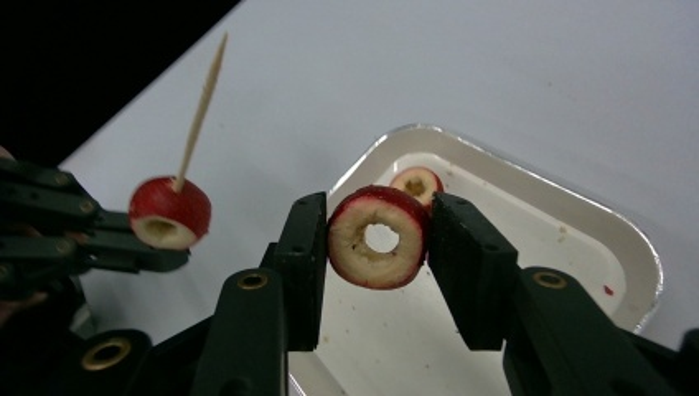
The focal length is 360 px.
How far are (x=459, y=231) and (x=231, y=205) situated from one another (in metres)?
0.222

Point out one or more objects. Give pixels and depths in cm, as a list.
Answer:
- steel tray (528, 207): 17.9 cm

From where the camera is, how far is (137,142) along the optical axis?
1.232ft

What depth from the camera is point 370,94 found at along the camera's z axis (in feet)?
0.886

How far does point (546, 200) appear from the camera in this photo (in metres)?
0.170

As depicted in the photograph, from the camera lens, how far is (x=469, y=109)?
0.227 m

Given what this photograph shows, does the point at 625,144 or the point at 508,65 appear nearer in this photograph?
the point at 625,144

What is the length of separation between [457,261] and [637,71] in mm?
193

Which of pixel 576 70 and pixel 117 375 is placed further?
pixel 576 70

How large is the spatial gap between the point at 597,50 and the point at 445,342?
19.1 centimetres

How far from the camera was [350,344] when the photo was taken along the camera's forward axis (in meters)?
0.182

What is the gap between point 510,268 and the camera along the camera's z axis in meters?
0.069

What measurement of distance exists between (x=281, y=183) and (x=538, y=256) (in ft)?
0.560

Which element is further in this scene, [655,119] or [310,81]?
[310,81]

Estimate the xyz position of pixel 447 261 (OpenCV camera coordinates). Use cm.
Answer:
(2.4, 1.5, 8.6)

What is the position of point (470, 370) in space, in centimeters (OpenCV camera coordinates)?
(5.3, 7.5, 15.5)

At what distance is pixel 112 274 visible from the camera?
28.6cm

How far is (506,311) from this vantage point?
0.071m
